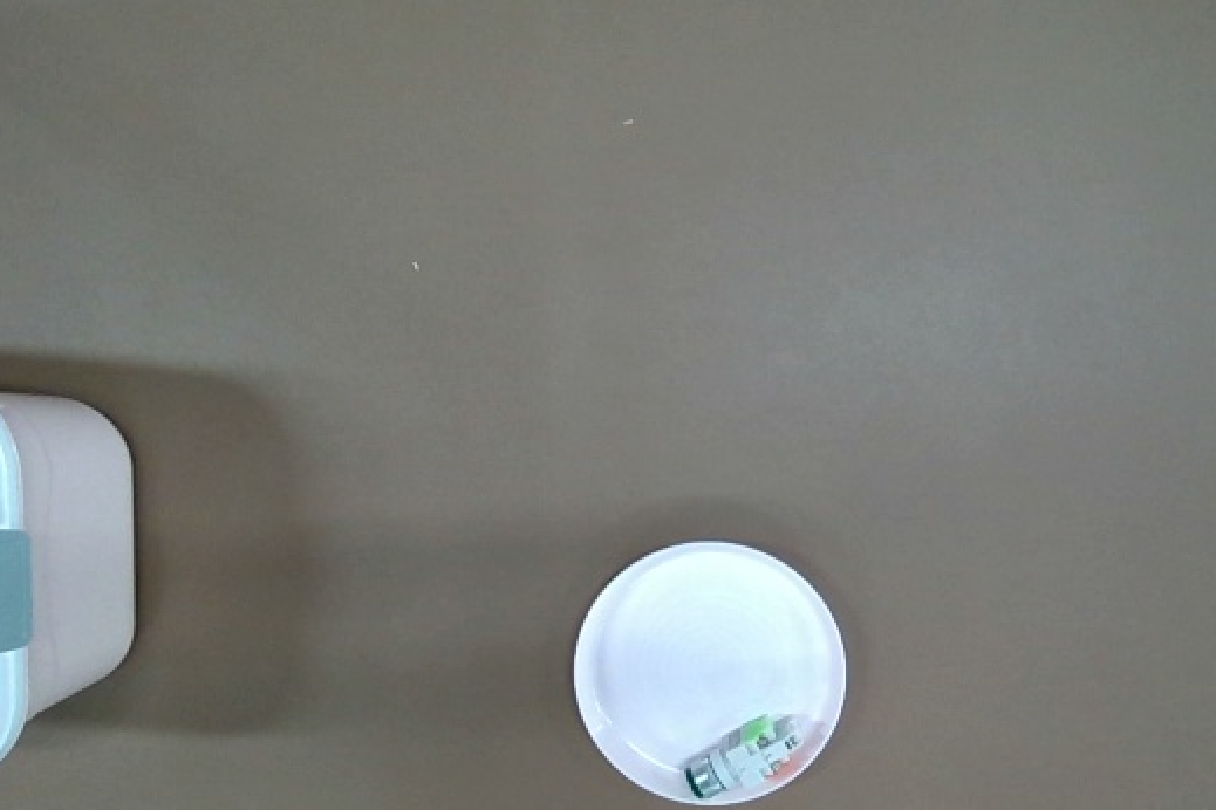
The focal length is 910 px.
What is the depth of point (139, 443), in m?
0.614
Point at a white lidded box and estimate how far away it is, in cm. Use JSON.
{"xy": [48, 558], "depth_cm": 51.0}
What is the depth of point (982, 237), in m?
0.588
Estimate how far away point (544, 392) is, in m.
0.607
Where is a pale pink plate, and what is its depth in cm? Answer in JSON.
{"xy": [668, 651], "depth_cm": 62.8}
